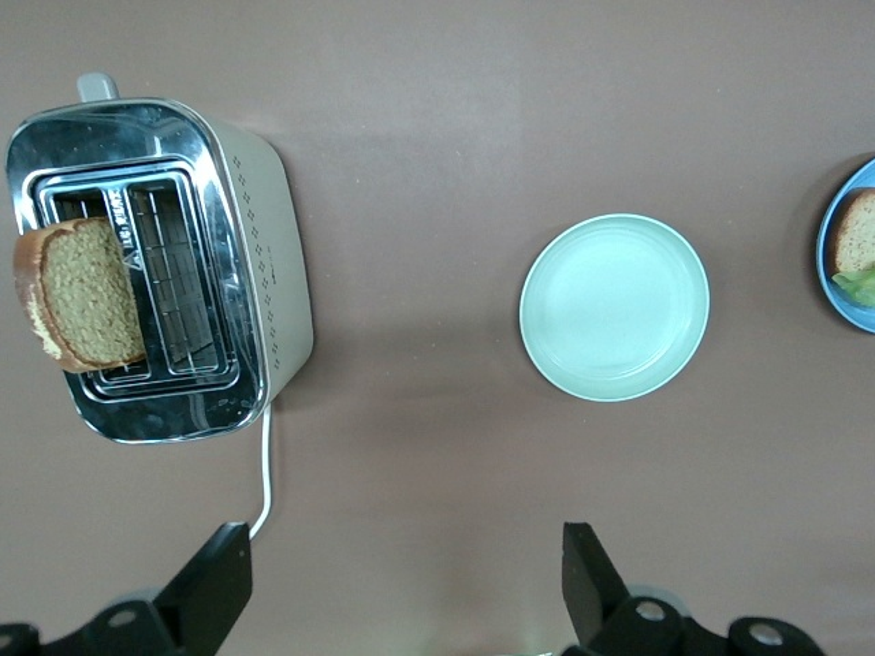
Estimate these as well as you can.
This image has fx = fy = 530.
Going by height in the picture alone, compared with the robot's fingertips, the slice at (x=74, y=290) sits higher.
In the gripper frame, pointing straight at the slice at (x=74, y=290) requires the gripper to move up.
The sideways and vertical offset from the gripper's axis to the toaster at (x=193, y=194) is 16 cm left and 14 cm up.
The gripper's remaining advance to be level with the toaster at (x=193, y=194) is 21 cm.
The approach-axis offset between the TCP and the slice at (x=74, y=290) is 19 cm.
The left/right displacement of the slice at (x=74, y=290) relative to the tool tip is 24 cm left.
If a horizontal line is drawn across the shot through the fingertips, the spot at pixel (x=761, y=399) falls above it.
